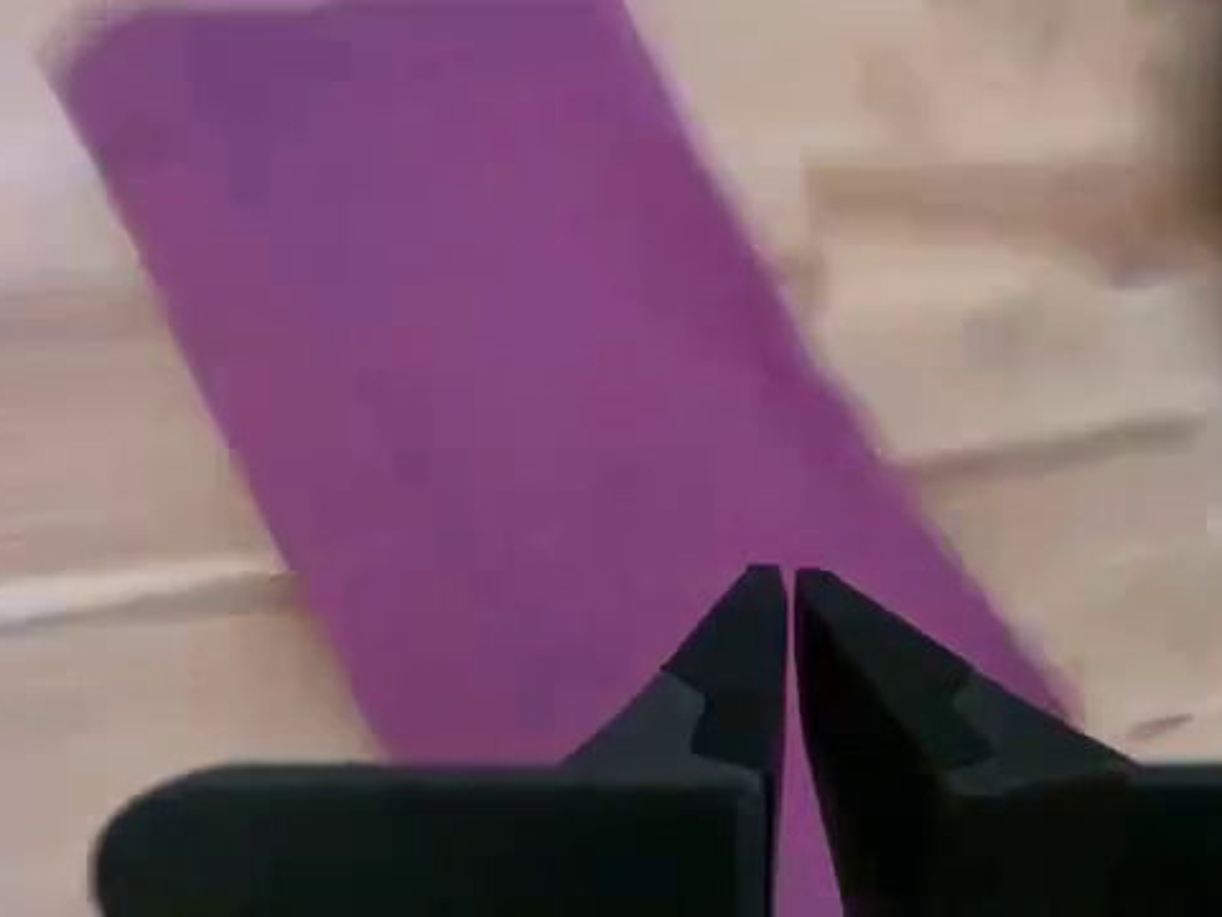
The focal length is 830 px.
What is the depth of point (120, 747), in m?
0.151
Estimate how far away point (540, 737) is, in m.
0.174
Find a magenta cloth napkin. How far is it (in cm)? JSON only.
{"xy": [540, 429], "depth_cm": 18.2}
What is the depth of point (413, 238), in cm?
17.8
